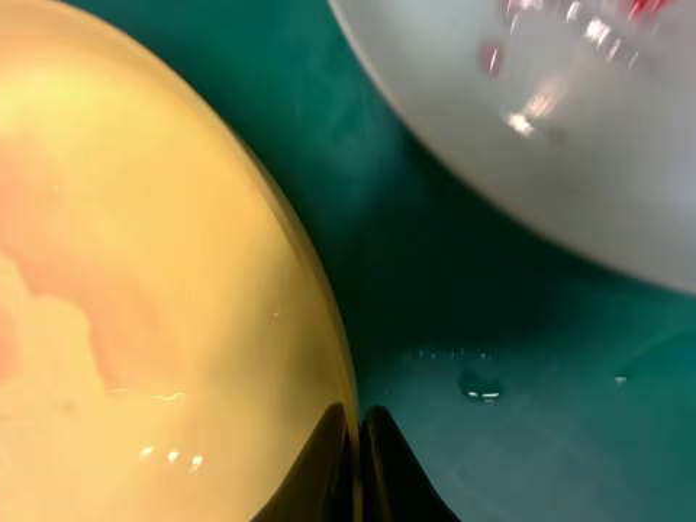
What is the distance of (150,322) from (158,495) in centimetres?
5.0

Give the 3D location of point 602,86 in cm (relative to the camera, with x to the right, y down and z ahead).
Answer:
(5.3, -3.6, 9.6)

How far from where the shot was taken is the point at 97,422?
0.462 feet

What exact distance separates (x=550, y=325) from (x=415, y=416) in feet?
0.13

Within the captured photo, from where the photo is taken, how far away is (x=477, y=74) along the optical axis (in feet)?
0.34

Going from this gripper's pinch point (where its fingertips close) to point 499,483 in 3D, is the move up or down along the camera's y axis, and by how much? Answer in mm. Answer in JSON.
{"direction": "down", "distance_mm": 21}

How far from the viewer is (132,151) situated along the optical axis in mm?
126

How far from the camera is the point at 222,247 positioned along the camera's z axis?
123mm

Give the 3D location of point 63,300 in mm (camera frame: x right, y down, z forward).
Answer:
(-85, 12, 140)

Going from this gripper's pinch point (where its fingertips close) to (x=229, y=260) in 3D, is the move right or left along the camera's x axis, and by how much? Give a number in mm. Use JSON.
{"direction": "left", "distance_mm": 32}

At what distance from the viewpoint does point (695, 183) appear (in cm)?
9.3

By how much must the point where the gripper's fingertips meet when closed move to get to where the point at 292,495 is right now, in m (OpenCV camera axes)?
(-0.008, -0.005, -0.035)

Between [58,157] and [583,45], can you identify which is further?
[58,157]

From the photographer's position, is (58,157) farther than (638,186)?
Yes

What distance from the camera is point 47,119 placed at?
5.13 inches

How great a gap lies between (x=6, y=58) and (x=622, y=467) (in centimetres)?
18.7

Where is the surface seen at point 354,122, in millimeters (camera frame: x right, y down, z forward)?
(2, -33, 113)

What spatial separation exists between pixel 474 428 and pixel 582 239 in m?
0.05

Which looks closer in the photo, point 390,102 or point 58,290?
point 390,102

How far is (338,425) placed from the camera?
0.268 feet

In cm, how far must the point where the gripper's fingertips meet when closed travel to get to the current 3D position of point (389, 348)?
2.9

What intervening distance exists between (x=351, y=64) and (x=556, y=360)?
84mm

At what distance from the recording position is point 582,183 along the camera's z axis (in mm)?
100

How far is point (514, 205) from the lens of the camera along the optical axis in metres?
0.10

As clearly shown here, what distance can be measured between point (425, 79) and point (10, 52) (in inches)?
4.32
